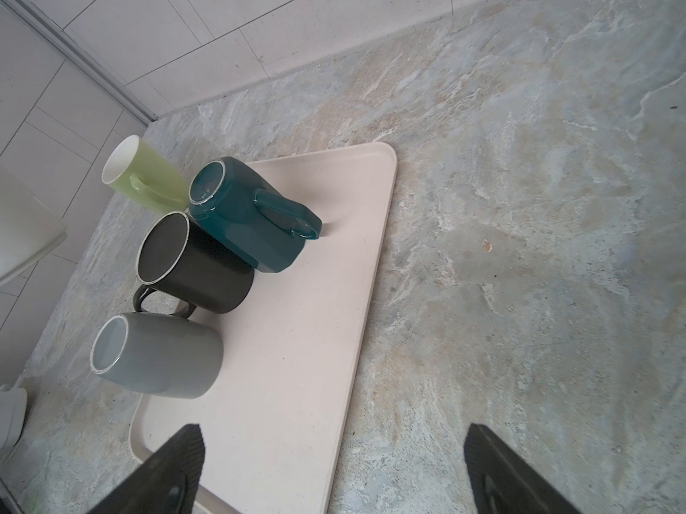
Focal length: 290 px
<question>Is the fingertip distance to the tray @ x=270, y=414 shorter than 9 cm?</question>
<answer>No</answer>
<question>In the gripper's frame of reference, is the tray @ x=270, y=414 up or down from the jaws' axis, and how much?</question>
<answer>Down by 15.9 cm</answer>
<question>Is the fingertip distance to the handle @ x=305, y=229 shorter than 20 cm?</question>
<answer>No</answer>
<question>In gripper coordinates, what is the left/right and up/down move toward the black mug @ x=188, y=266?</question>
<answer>Left by 15.0 cm, down by 3.8 cm</answer>
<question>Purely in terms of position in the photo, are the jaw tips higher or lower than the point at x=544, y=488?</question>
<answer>Higher</answer>
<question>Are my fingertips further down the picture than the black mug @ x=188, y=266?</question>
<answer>Yes</answer>
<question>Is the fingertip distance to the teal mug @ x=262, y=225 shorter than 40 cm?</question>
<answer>Yes</answer>
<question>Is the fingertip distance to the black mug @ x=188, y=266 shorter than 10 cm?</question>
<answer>No</answer>
